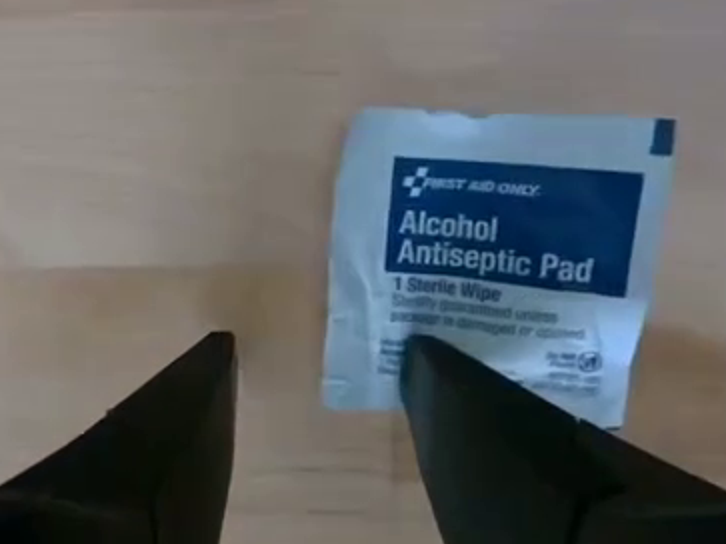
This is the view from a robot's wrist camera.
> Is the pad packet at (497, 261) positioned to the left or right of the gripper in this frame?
right
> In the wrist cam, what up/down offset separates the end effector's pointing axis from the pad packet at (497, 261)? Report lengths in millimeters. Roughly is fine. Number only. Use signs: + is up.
20
